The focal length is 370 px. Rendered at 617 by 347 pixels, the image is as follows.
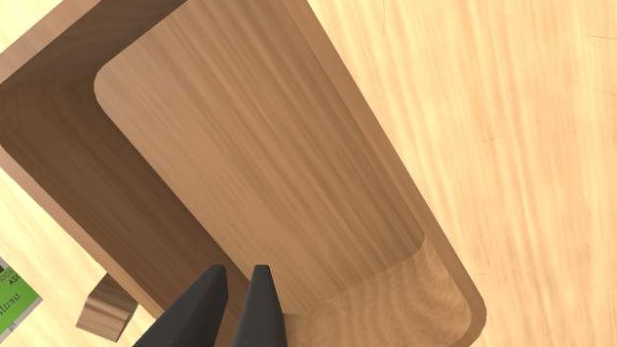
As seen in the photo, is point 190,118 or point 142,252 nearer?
point 142,252

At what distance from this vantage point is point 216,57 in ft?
0.611

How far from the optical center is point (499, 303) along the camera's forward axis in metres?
0.247

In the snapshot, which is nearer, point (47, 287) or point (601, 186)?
point (601, 186)

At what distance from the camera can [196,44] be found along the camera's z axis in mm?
184

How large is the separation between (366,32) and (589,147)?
0.141 m

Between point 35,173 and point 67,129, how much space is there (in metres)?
0.034

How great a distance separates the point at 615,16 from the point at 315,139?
159 mm

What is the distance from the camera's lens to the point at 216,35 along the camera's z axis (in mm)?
182

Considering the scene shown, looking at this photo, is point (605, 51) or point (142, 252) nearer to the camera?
point (142, 252)

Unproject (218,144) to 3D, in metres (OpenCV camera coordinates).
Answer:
(-0.049, -0.016, 0.203)

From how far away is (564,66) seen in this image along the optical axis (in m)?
0.191

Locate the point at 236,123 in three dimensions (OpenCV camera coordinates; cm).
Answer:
(-3.9, -2.7, 19.9)

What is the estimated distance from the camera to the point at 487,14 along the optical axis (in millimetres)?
182

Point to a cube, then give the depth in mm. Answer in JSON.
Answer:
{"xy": [107, 310], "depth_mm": 216}

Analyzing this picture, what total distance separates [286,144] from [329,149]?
0.024m

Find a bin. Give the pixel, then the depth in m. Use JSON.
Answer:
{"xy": [228, 168], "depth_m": 0.208}

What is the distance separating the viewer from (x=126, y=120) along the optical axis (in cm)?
19.8

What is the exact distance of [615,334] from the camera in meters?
0.257
